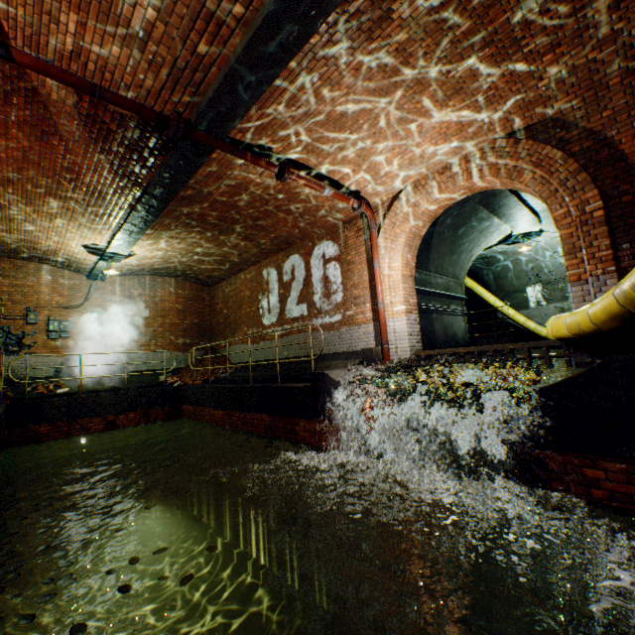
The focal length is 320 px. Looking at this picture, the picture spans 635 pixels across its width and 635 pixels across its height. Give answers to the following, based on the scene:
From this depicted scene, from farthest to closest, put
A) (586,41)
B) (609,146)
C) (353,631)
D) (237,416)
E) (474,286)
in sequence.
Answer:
(474,286)
(237,416)
(353,631)
(609,146)
(586,41)

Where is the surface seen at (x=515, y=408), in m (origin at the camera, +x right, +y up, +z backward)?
(2.40, -1.10, -3.85)

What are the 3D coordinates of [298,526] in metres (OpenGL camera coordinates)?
(-0.41, -4.48, -6.80)

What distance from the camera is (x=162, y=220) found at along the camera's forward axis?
842 centimetres

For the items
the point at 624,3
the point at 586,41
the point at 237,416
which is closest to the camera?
the point at 624,3

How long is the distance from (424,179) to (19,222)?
10516 millimetres

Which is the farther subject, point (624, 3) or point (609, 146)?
point (609, 146)

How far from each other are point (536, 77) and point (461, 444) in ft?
19.1

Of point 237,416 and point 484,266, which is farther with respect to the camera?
point 484,266

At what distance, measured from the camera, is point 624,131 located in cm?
494

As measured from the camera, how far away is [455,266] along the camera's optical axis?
11312 millimetres

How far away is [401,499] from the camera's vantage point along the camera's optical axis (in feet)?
17.2

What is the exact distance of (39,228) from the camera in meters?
8.87

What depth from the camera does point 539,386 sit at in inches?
148

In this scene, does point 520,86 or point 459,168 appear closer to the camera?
point 520,86

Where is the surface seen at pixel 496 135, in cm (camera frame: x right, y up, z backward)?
(344, 350, -610)

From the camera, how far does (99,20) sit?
3.80m

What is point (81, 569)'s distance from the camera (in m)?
8.76

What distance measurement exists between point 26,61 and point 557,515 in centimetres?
801

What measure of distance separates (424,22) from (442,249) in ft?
22.7

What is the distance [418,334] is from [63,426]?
10573 millimetres

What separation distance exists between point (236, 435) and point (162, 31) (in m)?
8.40

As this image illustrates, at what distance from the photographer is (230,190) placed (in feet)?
25.0
